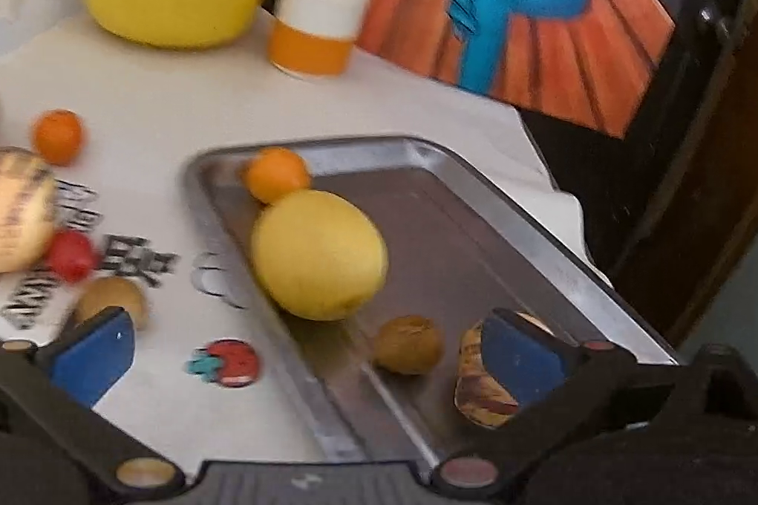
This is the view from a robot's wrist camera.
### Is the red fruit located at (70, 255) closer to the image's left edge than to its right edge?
yes

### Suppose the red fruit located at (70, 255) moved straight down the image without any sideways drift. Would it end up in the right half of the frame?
no

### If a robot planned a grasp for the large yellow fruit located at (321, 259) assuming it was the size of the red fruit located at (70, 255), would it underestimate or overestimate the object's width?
underestimate

